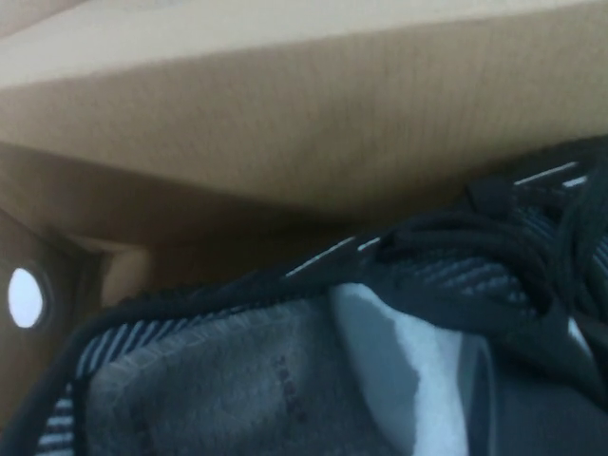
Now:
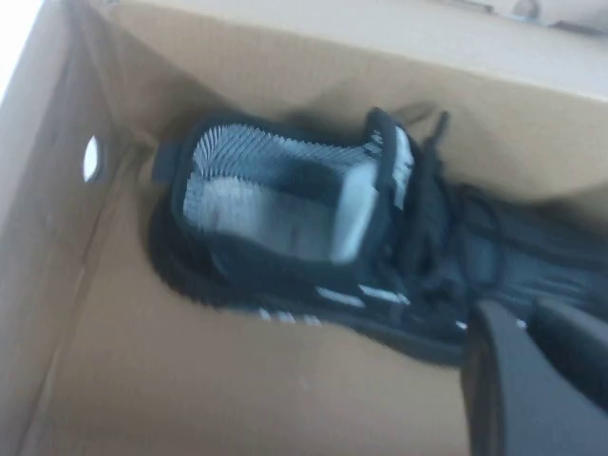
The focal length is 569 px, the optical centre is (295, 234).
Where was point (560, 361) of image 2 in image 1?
on the gripper
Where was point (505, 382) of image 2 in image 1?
on the gripper
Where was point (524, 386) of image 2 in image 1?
on the gripper
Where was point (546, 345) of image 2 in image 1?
on the gripper
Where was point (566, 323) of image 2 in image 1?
on the gripper
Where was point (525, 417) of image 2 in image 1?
on the gripper
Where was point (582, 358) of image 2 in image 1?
on the gripper
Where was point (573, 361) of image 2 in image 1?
on the gripper
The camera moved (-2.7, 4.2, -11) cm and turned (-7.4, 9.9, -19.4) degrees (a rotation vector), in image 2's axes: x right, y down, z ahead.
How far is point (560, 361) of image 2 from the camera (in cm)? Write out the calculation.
In image 1: it moves with the camera, so can't triangulate
Depth by eye ≈ 8.6 cm
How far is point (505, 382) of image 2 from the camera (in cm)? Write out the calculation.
In image 1: it moves with the camera, so can't triangulate
Depth by eye ≈ 7.4 cm
